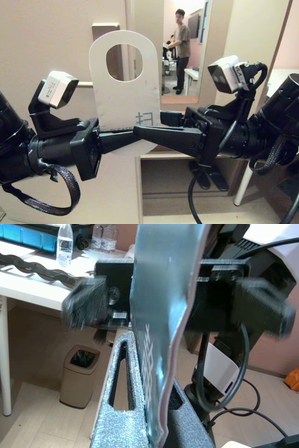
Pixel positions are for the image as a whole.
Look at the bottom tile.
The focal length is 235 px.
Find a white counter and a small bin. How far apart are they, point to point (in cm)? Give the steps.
White counter: at (28, 288), depth ≈ 79.4 cm
Small bin: at (80, 374), depth ≈ 119.9 cm
Difference across the image ≈ 35.2 cm
Depth difference = 119.9 - 79.4 = 40.5 cm
Straight-line distance = √(difference across the image² + depth difference²) = √(35.2² + 40.5²) = 53.7 cm
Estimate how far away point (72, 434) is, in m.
1.206
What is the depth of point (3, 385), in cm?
106.5
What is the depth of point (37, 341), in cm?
176.4
